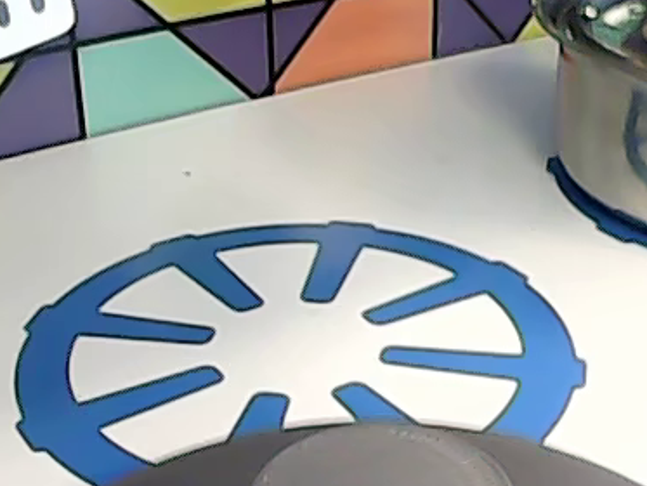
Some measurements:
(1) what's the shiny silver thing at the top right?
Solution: Looks like a metal pot
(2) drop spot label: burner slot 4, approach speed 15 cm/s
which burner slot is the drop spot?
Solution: Slot 4
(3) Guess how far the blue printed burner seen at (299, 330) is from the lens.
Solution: Along the camera's viewing axis, the blue printed burner seen at (299, 330) is 21.5 cm out.
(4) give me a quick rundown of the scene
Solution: A white surface has a blue ring with inward spokes on it, like a stove burner design, and a shiny metal container sits on another blue shape at the right. Behind it is a panel of colorful geometric shapes with black lines. A dark gray rounded object fills the bottom edge.
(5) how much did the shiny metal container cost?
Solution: Can't tell from the photo
